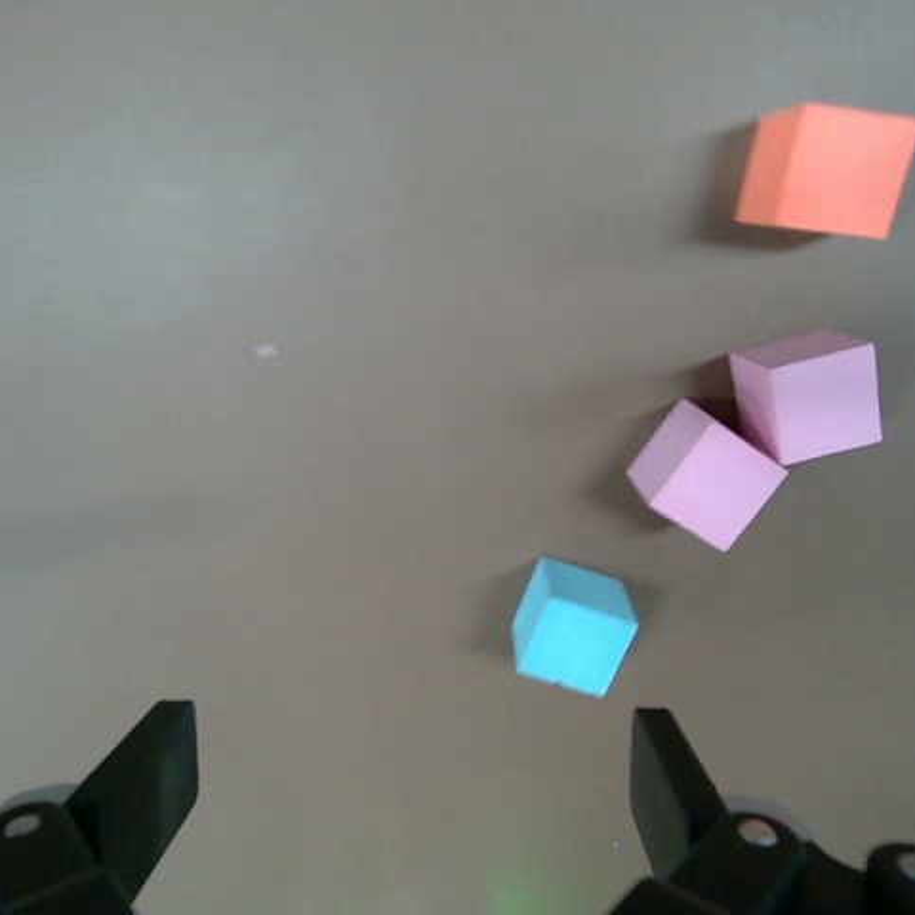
Q: What's the z-distance of the orange from the camera? Reply in plain English.
A: The depth is 387 mm.
Q: What's the z-distance of the pinks from the camera? Reply in plain English.
A: The depth is 438 mm.
Q: L/R offset to the orange from the tips? Reply in plain English.
A: My estimate is 202 mm to the right.
